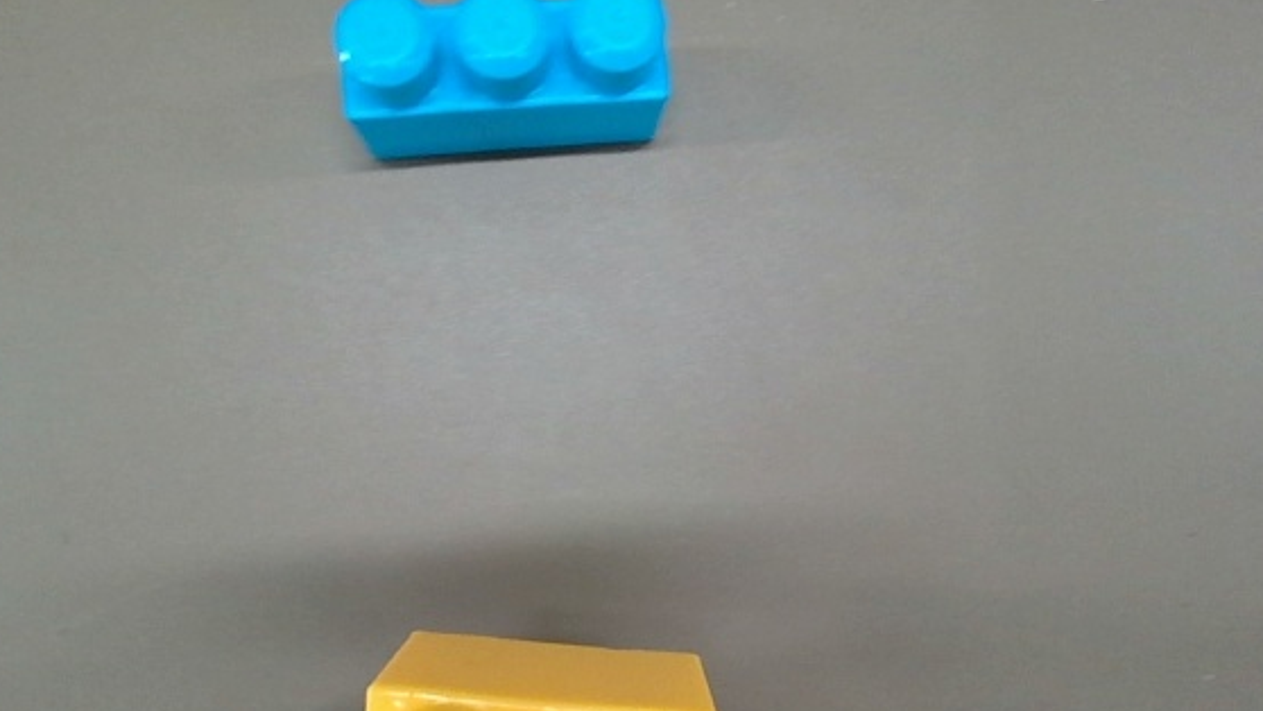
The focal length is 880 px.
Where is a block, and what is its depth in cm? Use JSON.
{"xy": [508, 69], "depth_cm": 23.9}
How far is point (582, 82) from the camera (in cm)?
25.3
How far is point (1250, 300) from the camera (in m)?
0.306
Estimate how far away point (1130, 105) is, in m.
0.300
